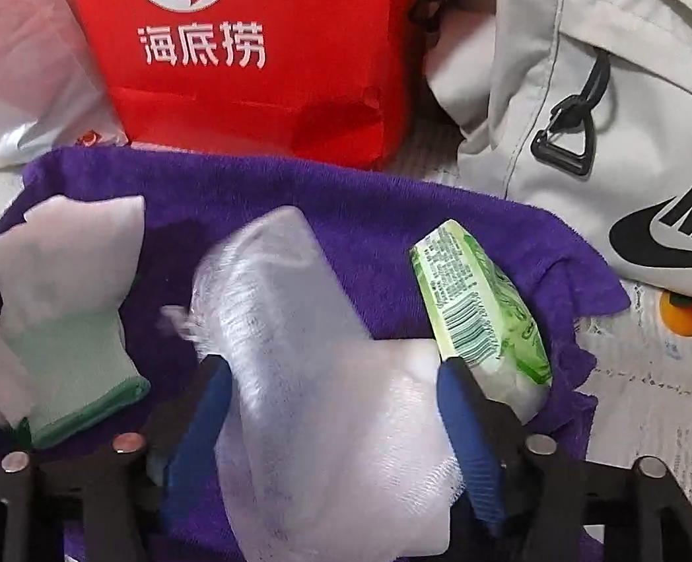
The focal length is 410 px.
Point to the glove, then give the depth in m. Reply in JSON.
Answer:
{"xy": [69, 286], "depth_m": 0.163}

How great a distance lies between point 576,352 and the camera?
0.142m

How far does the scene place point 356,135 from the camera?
0.736 feet

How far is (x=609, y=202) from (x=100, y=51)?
13.46 inches

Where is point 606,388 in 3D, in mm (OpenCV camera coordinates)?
(137, 58, 177)

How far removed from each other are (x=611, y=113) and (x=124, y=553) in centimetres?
22.9

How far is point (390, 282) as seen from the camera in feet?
0.680

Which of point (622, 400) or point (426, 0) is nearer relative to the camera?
point (622, 400)

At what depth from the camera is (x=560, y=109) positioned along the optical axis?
16.7cm

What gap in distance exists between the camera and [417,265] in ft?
0.541

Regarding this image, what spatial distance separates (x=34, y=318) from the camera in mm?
153

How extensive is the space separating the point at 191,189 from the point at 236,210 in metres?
0.031

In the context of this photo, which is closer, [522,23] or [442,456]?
[442,456]

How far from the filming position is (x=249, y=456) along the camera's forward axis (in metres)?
0.121

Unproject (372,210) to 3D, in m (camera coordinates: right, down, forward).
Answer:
(0.014, -0.037, 0.212)

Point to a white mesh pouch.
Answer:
(319, 404)

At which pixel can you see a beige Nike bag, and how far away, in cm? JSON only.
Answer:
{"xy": [656, 107], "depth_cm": 13.7}

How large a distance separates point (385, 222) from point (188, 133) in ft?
0.517

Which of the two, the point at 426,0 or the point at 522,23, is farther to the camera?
the point at 426,0

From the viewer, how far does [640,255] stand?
0.185m

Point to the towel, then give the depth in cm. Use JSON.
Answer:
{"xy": [392, 220], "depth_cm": 21.3}
